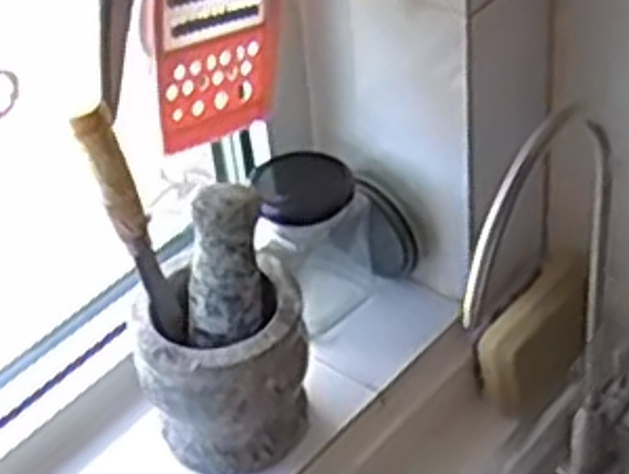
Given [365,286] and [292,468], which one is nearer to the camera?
[292,468]

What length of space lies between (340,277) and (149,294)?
0.202m

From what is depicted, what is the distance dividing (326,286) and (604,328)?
0.695 feet

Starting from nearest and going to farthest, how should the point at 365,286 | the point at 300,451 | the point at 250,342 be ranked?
the point at 250,342 → the point at 300,451 → the point at 365,286

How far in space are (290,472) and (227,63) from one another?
0.254 metres

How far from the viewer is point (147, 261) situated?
69.9 cm

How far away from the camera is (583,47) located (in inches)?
30.71

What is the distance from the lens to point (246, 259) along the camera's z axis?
2.289ft

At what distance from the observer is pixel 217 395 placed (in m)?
0.681

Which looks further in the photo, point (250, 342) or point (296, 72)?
point (296, 72)

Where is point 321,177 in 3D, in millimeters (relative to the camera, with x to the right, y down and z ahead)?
(5, -41, 807)

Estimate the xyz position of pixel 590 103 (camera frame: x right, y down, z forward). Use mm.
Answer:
(186, -90, 809)

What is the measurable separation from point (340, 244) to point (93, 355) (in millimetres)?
249

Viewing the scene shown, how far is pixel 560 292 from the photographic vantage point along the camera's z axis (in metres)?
0.814

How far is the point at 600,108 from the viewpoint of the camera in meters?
0.806

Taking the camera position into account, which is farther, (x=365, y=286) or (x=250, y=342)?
(x=365, y=286)

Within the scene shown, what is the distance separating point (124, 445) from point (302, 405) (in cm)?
11.8

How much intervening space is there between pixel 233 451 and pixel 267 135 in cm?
22.1

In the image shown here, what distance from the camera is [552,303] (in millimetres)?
805

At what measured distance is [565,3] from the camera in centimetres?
76.6

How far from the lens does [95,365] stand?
27.51 inches

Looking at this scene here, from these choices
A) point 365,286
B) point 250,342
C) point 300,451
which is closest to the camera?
point 250,342

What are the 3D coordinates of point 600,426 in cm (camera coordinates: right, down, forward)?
(18.6, 12.3, 78.8)
